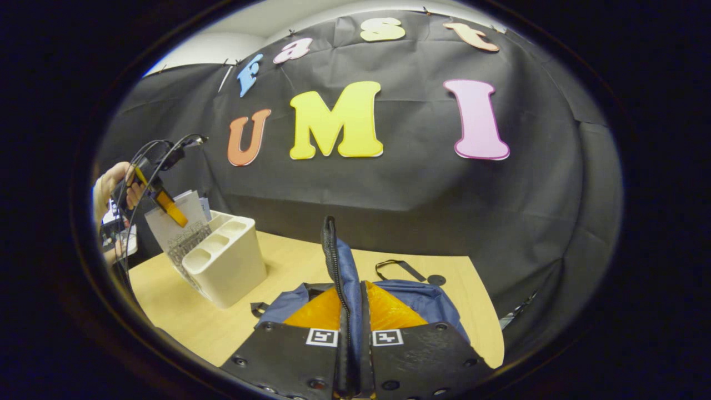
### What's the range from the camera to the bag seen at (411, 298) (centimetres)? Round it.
31 centimetres

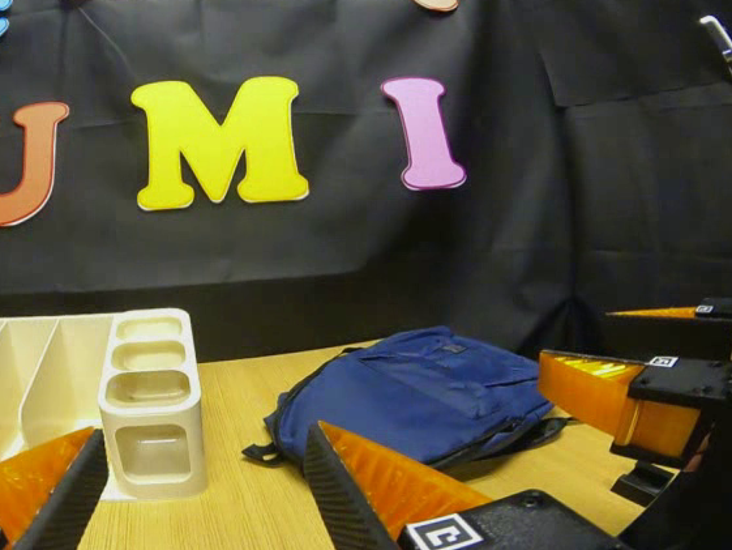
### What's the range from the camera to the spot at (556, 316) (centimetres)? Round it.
93 centimetres

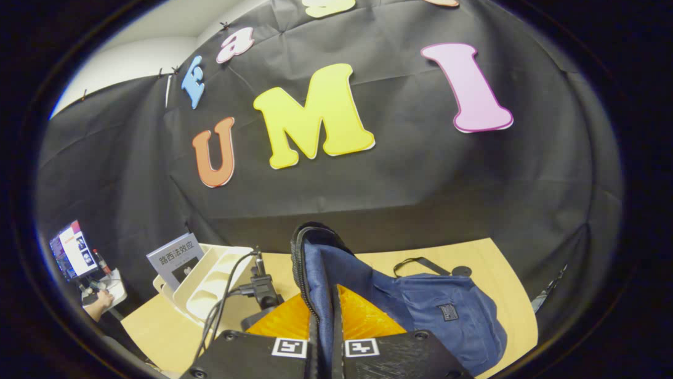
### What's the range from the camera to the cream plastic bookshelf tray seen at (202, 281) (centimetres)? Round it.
32 centimetres

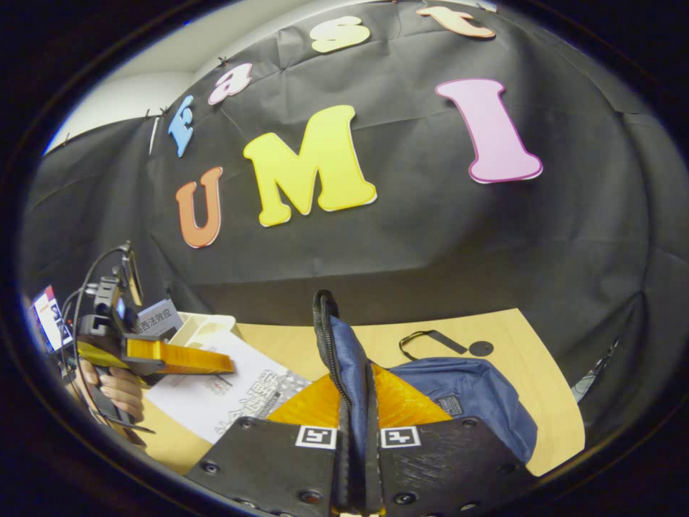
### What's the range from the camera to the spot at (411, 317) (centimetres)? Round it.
56 centimetres

